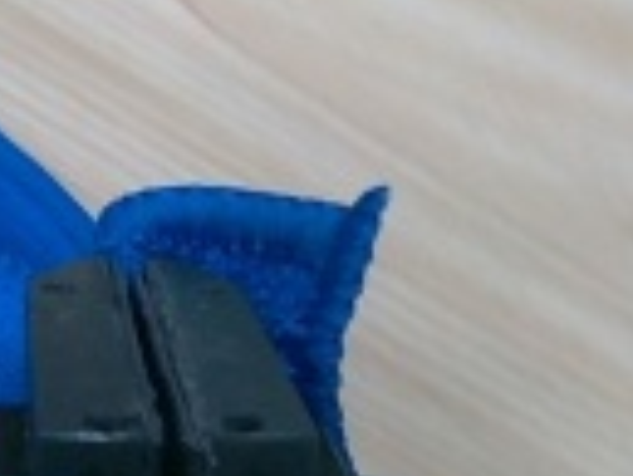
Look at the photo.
Pixel (601,51) has a depth from the camera of 0.21 m.
The difference in camera distance, pixel (31,56) minus pixel (164,326), is 0.09 m.
The estimated depth of pixel (291,17) from the camera is 0.20 m.
The straight-line distance between pixel (66,66) and pixel (179,375) is 0.11 m.
Given pixel (179,375) and pixel (556,184), the farther one from the lens is pixel (556,184).
The estimated depth of pixel (66,66) from the camera is 0.19 m.
Taking depth into account, pixel (31,56) and pixel (556,184) are 0.09 m apart.
